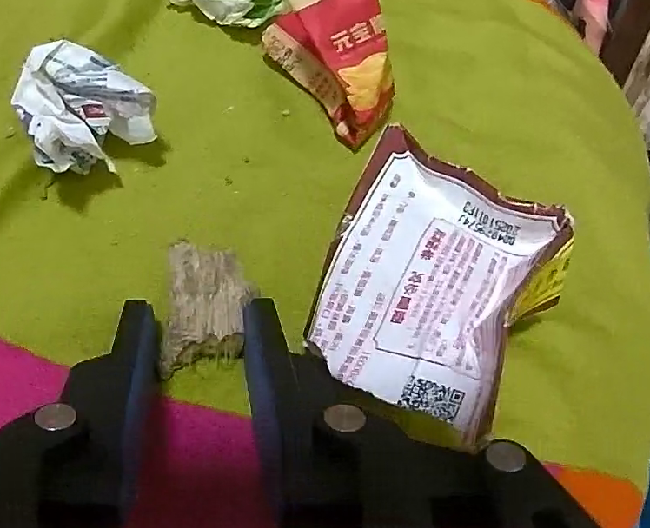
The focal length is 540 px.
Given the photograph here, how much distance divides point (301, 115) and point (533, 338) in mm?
95

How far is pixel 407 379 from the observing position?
3.70 inches

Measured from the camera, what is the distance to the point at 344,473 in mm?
77

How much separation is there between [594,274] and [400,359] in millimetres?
86

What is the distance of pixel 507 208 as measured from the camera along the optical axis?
0.11 metres

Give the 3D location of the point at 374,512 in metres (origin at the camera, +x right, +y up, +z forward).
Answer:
(0.008, -0.033, 0.066)

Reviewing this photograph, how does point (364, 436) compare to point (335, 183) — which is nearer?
point (364, 436)

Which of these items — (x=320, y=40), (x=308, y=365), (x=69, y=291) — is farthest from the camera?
(x=320, y=40)

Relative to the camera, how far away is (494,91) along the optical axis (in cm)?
18.6

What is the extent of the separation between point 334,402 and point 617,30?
993 mm

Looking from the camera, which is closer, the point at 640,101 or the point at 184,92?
the point at 184,92

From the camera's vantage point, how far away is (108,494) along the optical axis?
66mm

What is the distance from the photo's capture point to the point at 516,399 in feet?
0.40

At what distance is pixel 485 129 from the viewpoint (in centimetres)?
17.2

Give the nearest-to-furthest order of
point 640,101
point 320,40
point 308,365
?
1. point 308,365
2. point 320,40
3. point 640,101

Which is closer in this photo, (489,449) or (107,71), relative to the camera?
(489,449)

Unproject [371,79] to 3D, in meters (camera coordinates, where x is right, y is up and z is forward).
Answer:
(0.015, 0.051, 0.146)

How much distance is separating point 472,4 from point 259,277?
0.17 m

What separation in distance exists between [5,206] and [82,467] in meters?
0.09

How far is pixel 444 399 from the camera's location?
9.0 cm

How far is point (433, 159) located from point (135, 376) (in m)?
0.08

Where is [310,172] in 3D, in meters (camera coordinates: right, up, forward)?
(-0.004, 0.026, 0.150)

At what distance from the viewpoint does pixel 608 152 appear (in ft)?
0.60
